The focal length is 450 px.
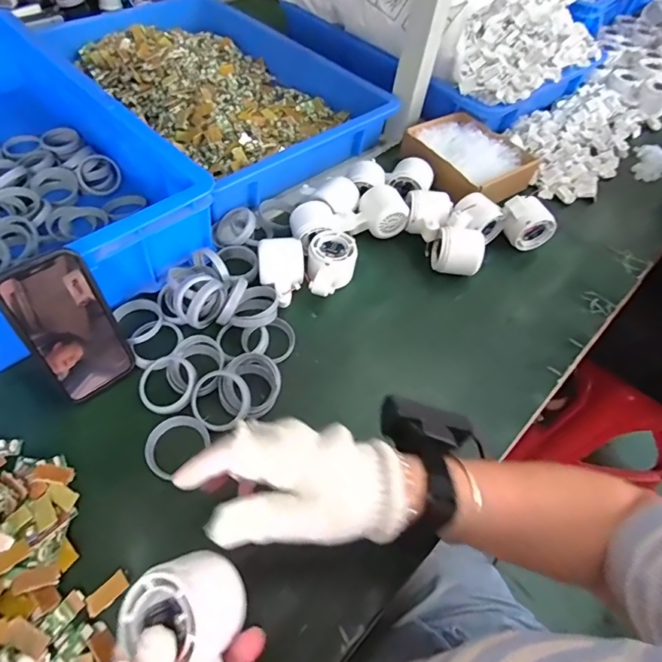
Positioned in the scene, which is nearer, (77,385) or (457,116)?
(77,385)

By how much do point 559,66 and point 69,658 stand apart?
1041 millimetres

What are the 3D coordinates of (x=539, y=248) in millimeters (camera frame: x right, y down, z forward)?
(287, -117, 642)

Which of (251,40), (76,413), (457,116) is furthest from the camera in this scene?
(251,40)

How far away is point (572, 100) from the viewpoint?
864mm

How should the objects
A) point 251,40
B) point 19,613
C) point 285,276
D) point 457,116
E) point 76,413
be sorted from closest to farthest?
point 19,613, point 76,413, point 285,276, point 457,116, point 251,40

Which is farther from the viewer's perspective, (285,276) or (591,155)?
(591,155)

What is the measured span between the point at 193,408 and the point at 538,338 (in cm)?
39.9

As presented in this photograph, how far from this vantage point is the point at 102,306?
421 mm

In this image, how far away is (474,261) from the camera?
570 millimetres

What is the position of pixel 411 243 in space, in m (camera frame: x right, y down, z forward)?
(0.109, -0.123, 0.621)

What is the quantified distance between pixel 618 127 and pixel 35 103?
43.42 inches

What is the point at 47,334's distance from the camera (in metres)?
0.398

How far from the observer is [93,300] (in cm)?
41.2

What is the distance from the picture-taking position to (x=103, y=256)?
42.7cm

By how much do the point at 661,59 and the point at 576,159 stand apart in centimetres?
50.4

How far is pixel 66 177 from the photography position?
24.14 inches

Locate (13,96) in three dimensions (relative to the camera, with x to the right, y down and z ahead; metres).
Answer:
(-0.596, -0.440, 0.764)

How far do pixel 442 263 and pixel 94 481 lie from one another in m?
0.454

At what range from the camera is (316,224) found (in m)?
0.563

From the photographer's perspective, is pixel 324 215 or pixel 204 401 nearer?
pixel 204 401

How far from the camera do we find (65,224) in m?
0.558

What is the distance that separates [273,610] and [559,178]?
0.721 metres
